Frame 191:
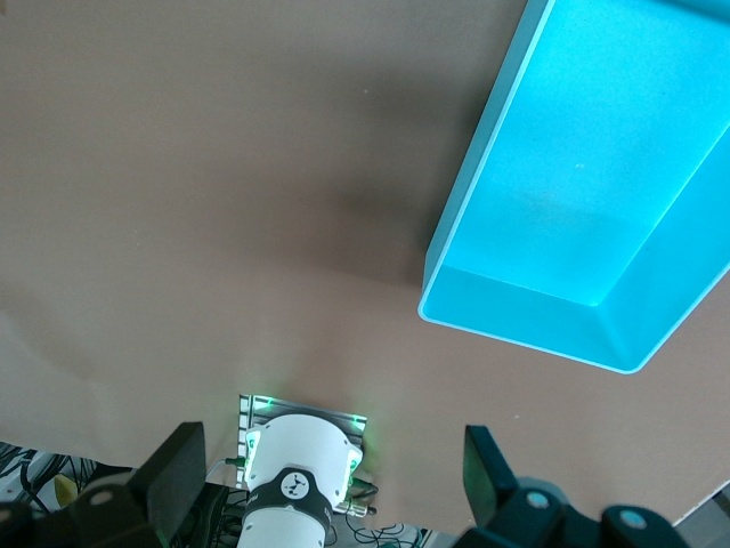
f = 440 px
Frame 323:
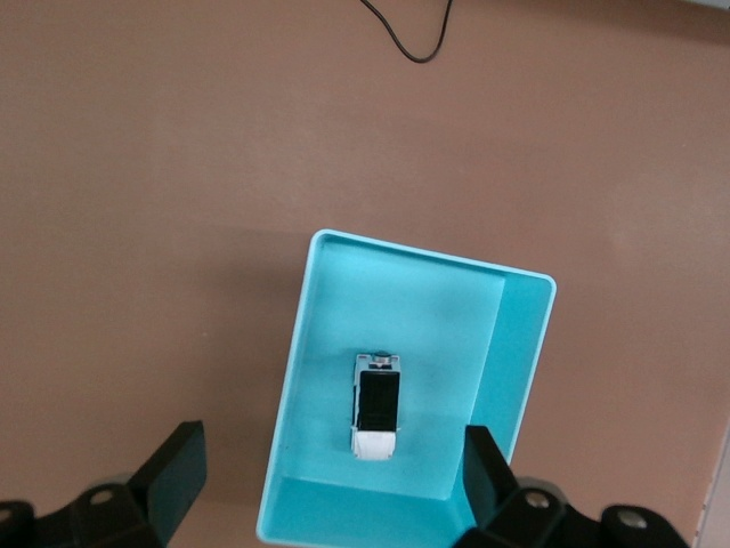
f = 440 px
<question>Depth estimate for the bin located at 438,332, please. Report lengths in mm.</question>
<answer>530 millimetres or so.</answer>
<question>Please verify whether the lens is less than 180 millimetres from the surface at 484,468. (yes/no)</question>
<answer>yes</answer>
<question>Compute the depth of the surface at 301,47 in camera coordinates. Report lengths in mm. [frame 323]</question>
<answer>It's roughly 475 millimetres from the lens.</answer>
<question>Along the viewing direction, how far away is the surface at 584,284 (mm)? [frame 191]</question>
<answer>About 512 millimetres.</answer>
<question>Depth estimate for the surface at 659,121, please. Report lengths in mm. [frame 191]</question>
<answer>Close to 411 millimetres.</answer>
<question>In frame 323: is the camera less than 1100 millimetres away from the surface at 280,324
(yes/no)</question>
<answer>yes</answer>
